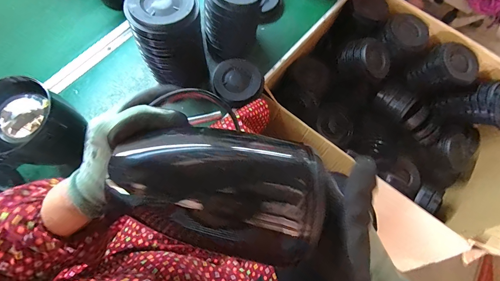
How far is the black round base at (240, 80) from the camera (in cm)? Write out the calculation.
Edges: (210, 81), (264, 81)
Physical size ≈ 12.4 cm
Size in the image = 264 − 210 = 54 px
Focal length ≈ 270 px
Distance from the camera = focal length × physical size / size in the image = 270 × 12.4 / 54 = 62.0 cm
